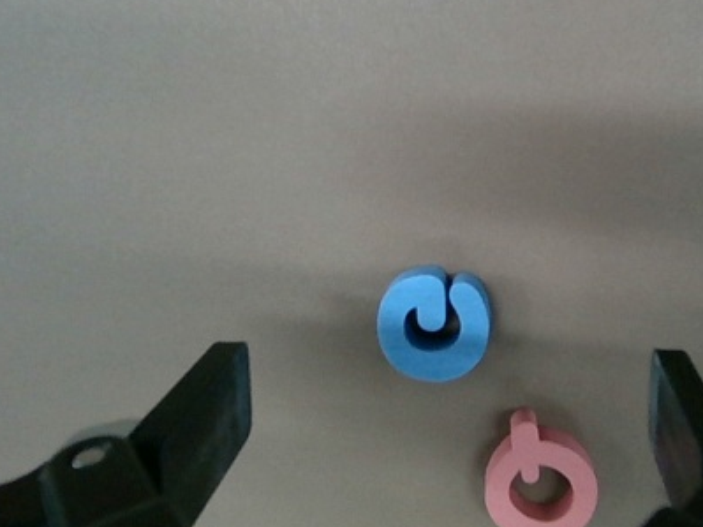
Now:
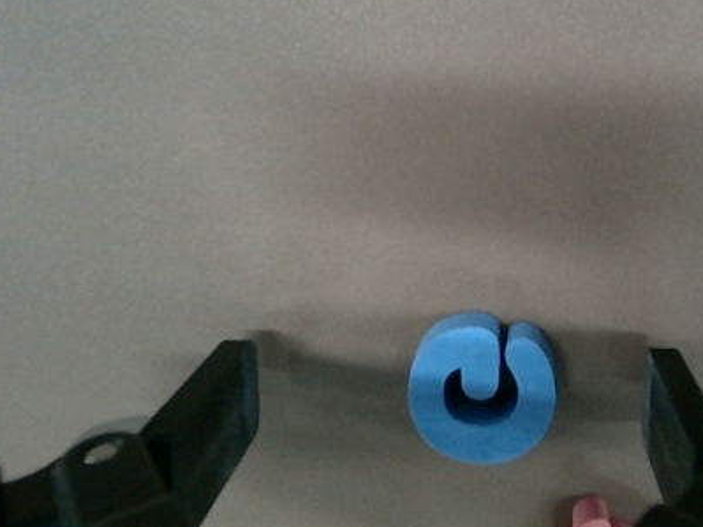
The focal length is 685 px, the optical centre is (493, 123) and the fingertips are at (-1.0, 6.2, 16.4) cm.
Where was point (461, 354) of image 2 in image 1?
[417, 297]
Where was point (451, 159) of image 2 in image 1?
[405, 150]
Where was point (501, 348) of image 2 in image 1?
[446, 290]
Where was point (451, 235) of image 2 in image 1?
[407, 207]
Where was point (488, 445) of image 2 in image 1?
[440, 366]
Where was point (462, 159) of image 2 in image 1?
[413, 150]
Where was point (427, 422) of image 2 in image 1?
[392, 350]
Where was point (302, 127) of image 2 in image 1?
[291, 129]
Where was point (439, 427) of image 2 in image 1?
[402, 353]
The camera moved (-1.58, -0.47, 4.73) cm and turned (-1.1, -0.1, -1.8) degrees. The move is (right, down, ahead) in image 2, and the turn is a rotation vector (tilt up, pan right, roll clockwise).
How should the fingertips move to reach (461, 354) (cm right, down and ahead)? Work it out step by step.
Match in image 1: (417, 297)
Lens distortion: small
Corrected for the turn = (417, 297) rotated by (1.1, 0.1, 1.8) degrees = (413, 281)
Parallax in y = 281 - 354 = -73 px
Pixels from centre = 281 - 123 = 158 px
Depth = (focal length * move down - pixels from centre * move ahead) / parallax = (685 * (-0.47) - 158 * 4.73) / (-73) = (-321.95 - 747.34) / (-73) = -1069.29 / (-73) = 14.6 cm
Right of the camera = (x - centre x) * depth / focal length = (461 - 493) * 14.6 / 685 = -0.7 cm
Down from the camera = (y - centre y) * depth / focal length = (354 - 123) * 14.6 / 685 = 4.9 cm
Offset = (right, down, depth) - fingertips = (-0.7, 4.9, 14.6) - (-1.0, 6.2, 16.4) = (0.3, -1.3, -1.8) cm
Between the fingers? maybe
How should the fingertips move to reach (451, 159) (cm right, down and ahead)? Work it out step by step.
Match in image 1: (405, 150)
Lens distortion: small
Corrected for the turn = (405, 150) rotated by (1.1, 0.1, 1.8) degrees = (406, 134)
Parallax in x = 406 - 451 = -45 px
Pixels from centre = 406 - 493 = -87 px
Depth = (focal length * move right - pixels from centre * move ahead) / parallax = (685 * (-1.58) - (-87) * 4.73) / (-45) = (-1082.3 - (-411.51)) / (-45) = -670.79 / (-45) = 14.9 cm
Right of the camera = (x - centre x) * depth / focal length = (451 - 493) * 14.9 / 685 = -0.9 cm
Down from the camera = (y - centre y) * depth / focal length = (159 - 123) * 14.9 / 685 = 0.8 cm
Offset = (right, down, depth) - fingertips = (-0.9, 0.8, 14.9) - (-1.0, 6.2, 16.4) = (0.1, -5.4, -1.5) cm
Between the fingers? no
